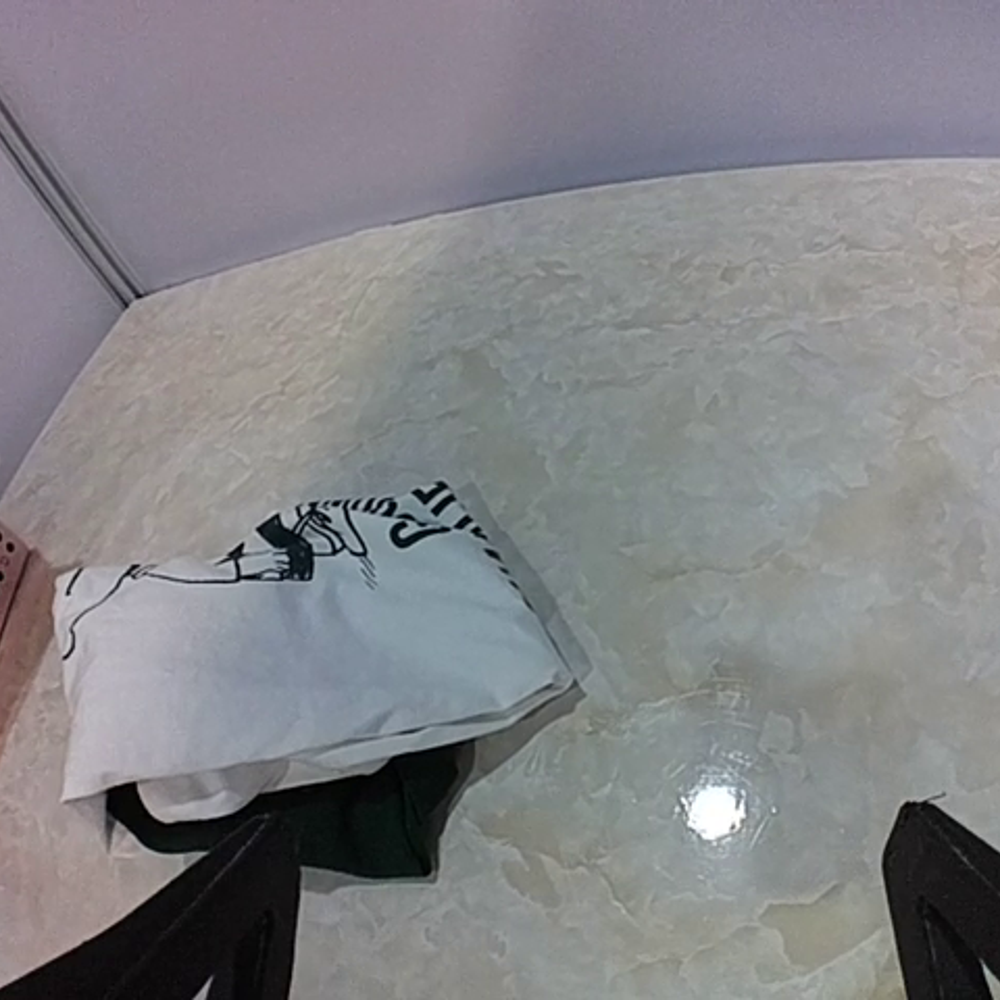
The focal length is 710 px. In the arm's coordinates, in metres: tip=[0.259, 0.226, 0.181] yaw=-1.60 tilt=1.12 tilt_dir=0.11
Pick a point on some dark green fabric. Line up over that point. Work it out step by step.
Dark green fabric: at (376, 823)
Spot straight below the gripper: (725, 923)
Offset right in the image: about -0.134 m
Offset up in the image: about 0.042 m
Image right, in the arm's axes = (cos(yaw), sin(yaw)) = (cos(-1.60), sin(-1.60)) = (-0.029, -1.000)
Image up, in the arm's axes = (-sin(yaw), cos(yaw)) = (1.000, -0.029)
Move = offset right * image right + offset up * image up = -0.134 * (-0.029, -1.000) + 0.042 * (1.000, -0.029) = (0.046, 0.133) m
New position = tip + move = (0.259, 0.226) + (0.046, 0.133) = (0.305, 0.359) m
Length of the move = sqrt(0.046^2 + 0.133^2) = 0.141 m
Lined up already (within 0.02 m)? 0.141 >= 0.02, so no
